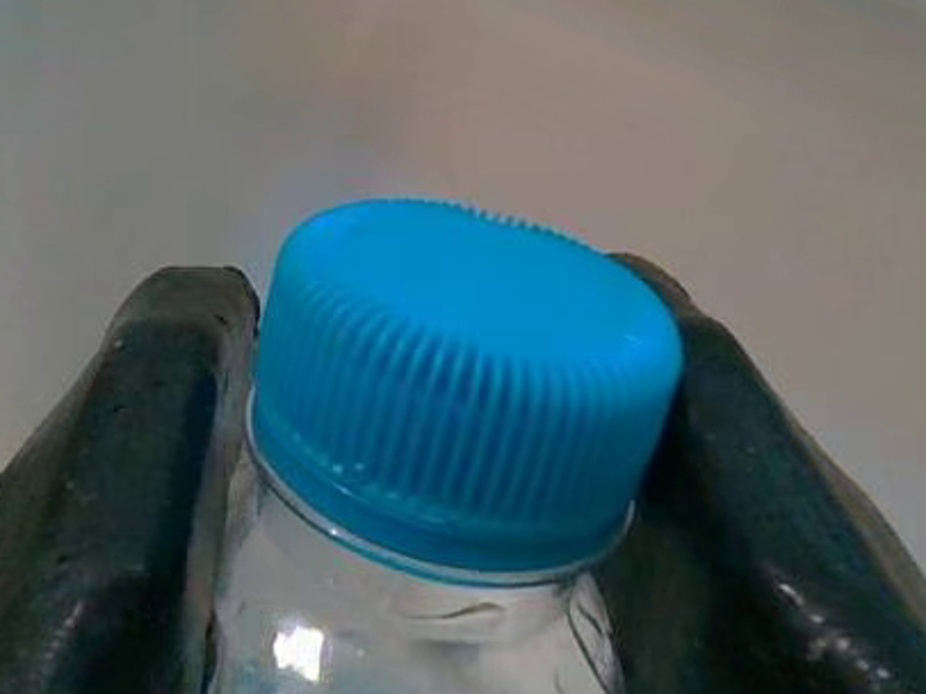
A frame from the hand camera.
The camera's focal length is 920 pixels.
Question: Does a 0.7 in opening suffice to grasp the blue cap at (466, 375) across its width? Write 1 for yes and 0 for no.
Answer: 0

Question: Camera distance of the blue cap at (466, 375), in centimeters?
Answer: 6.0 cm

